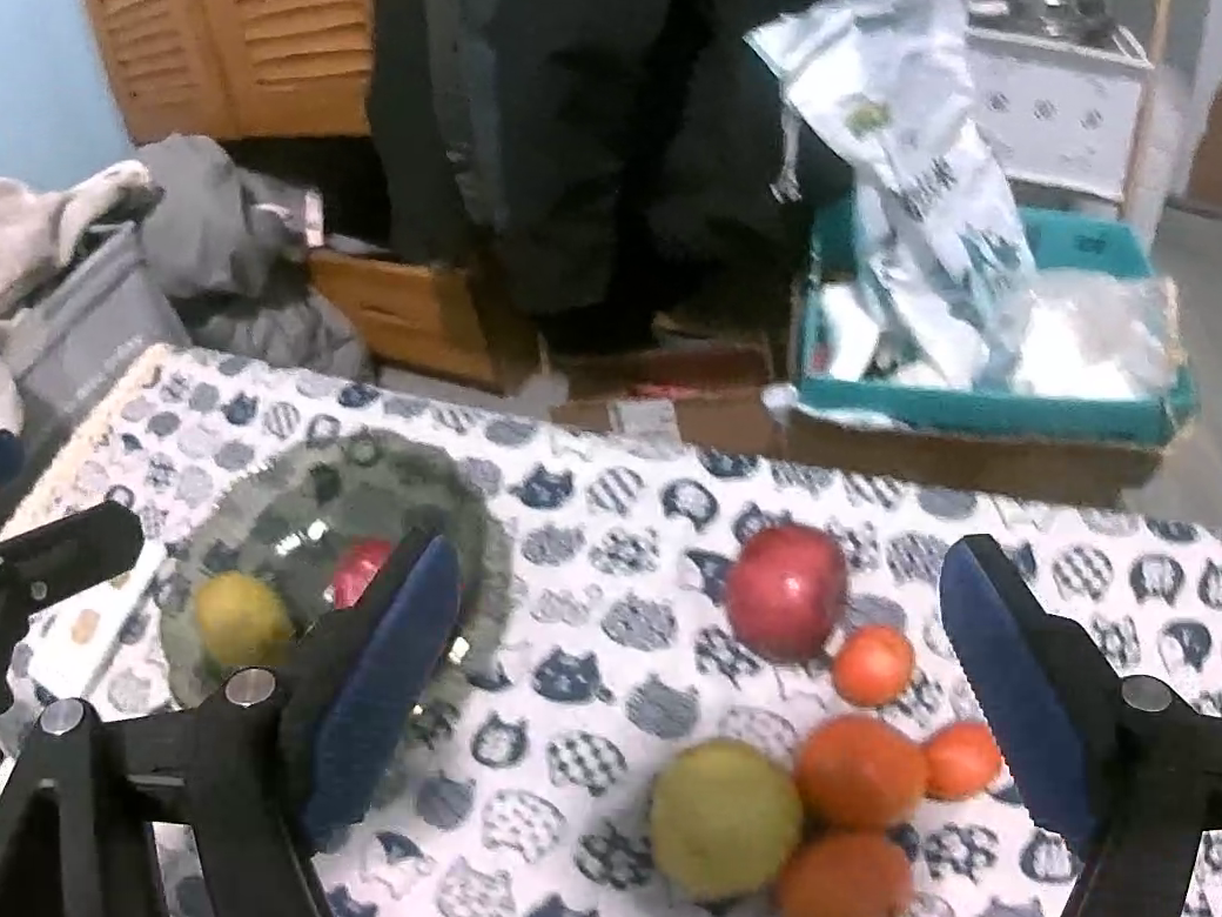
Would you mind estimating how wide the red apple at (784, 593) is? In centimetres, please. Around 6.0 cm
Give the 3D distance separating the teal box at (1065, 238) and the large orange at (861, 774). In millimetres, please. Around 620 mm
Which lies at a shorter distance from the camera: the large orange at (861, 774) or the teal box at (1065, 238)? The large orange
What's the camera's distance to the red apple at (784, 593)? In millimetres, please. Around 346 mm
